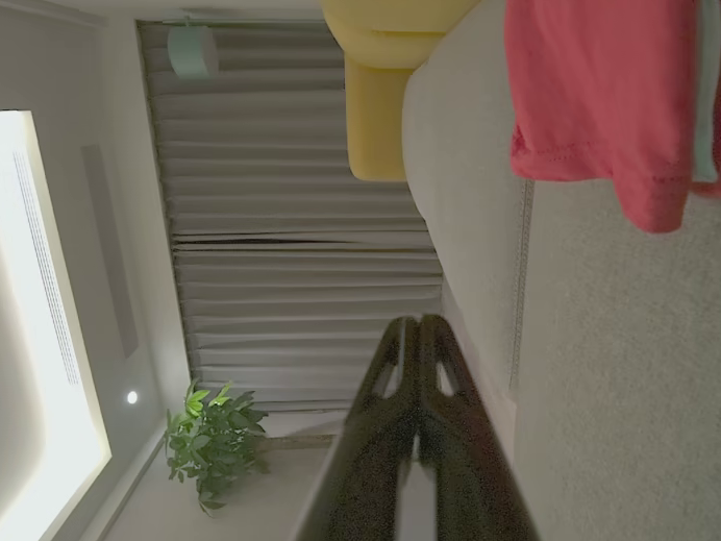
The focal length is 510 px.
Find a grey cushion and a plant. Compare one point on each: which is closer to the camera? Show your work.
Grey cushion: at (470, 194), depth ≈ 69.9 cm
Plant: at (210, 439), depth ≈ 329.0 cm
Compare the depths: 69.9 < 329.0
Answer: grey cushion
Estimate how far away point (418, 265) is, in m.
3.94
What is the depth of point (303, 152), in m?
3.59
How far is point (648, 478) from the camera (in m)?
0.21
